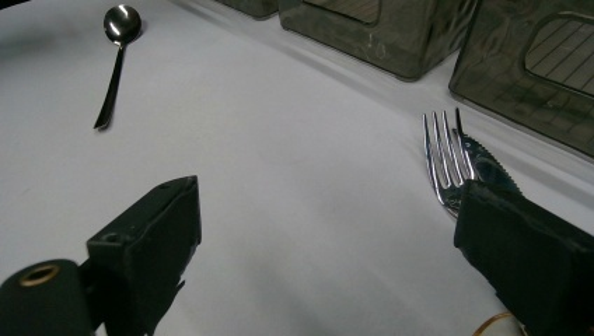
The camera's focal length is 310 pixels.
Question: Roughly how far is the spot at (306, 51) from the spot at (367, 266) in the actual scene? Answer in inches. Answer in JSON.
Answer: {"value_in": 7.4}

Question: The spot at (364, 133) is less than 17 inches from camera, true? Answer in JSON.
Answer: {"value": true}

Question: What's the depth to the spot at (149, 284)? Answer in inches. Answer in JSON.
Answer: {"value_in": 2.5}

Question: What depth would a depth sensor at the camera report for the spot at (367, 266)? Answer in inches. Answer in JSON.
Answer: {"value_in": 5.3}

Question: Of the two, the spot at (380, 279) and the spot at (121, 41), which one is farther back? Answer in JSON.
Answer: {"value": "spot at (121, 41)"}

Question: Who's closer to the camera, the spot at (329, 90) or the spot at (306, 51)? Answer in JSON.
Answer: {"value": "spot at (329, 90)"}

